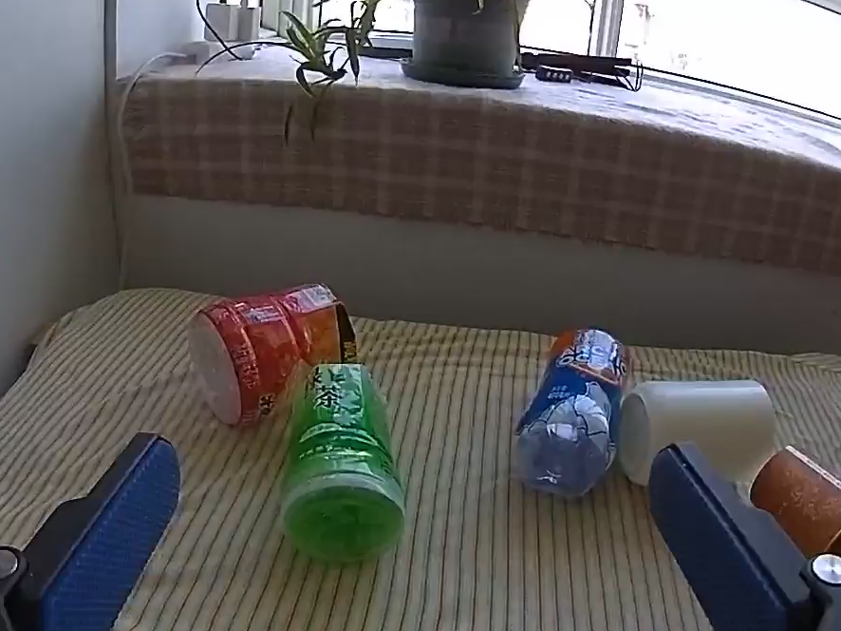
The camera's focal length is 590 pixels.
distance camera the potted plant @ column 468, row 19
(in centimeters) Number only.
58.9
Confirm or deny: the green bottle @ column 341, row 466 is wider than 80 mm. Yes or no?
No.
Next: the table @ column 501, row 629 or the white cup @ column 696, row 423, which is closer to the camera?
table
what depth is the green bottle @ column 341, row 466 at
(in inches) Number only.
10.9
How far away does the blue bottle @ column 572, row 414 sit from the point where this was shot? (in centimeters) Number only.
32.2
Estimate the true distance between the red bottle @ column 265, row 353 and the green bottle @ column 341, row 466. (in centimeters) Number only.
10.3
